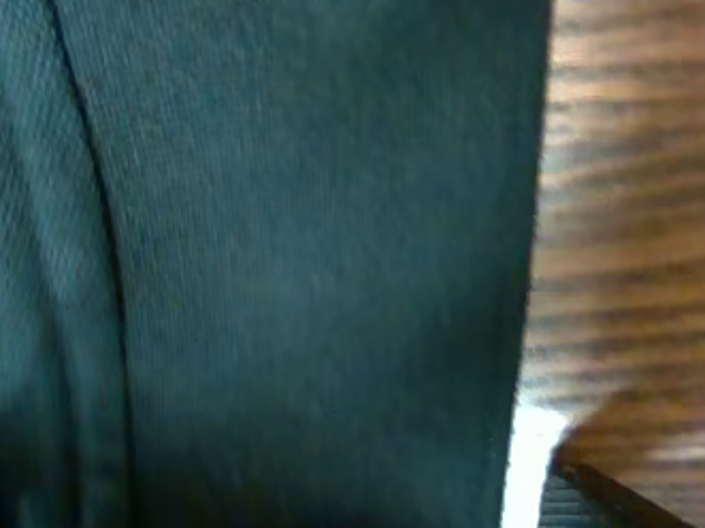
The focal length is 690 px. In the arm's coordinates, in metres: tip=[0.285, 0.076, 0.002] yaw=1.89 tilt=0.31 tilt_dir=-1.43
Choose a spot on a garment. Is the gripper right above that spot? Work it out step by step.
Garment: at (109, 109)
Spot straight below the gripper: (264, 499)
Offset right in the picture ≈ -0.020 m
Offset up in the picture ≈ 0.053 m
Picture right, in the arm's axes = (cos(yaw), sin(yaw)) = (cos(1.89), sin(1.89)) = (-0.314, 0.949)
Picture up, in the arm's axes = (-sin(yaw), cos(yaw)) = (-0.949, -0.314)
Move = offset right · picture right + offset up · picture up = -0.020 · (-0.314, 0.949) + 0.053 · (-0.949, -0.314) = (-0.044, -0.036) m
New position = tip + move = (0.285, 0.076) + (-0.044, -0.036) = (0.241, 0.040) m
Distance to move = √((-0.044)² + (-0.036)²) = 0.057 m
Lined up (within 0.02 m)? 0.057 ≥ 0.02, so no
